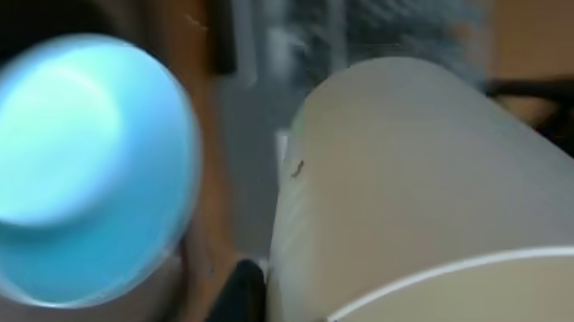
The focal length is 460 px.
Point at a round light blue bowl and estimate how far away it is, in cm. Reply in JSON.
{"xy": [75, 155], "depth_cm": 24.7}
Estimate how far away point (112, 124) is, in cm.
25.6
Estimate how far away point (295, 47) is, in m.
0.289
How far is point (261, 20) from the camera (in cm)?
29.3
